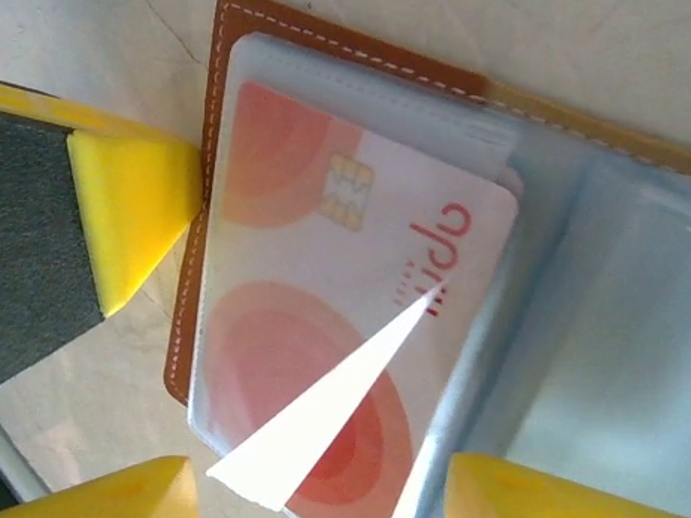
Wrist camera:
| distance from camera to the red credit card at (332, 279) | 105 millimeters. |
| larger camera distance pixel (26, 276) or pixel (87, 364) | Pixel (87, 364). |
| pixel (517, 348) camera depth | 90 millimeters. |
